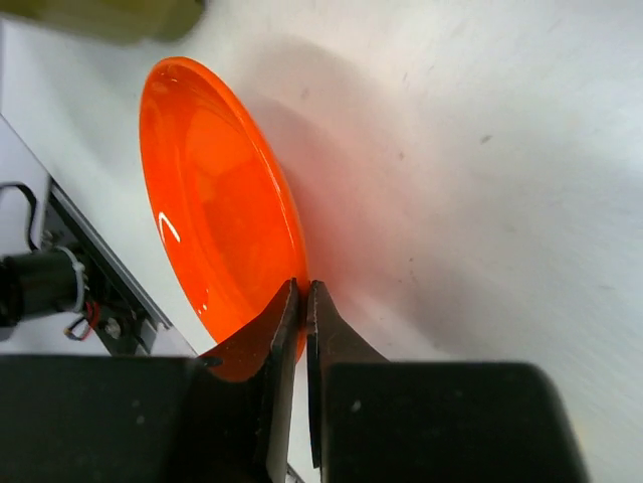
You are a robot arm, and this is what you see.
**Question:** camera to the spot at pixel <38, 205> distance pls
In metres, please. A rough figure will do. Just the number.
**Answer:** 0.45

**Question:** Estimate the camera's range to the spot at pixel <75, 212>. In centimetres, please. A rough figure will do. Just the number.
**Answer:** 41

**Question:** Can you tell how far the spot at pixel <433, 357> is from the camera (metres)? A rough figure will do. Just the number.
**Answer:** 0.19

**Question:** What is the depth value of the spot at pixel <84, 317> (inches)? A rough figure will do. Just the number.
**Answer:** 16

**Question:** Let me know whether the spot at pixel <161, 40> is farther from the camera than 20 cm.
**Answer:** yes

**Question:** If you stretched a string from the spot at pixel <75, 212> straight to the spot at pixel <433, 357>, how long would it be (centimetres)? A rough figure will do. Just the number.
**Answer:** 39

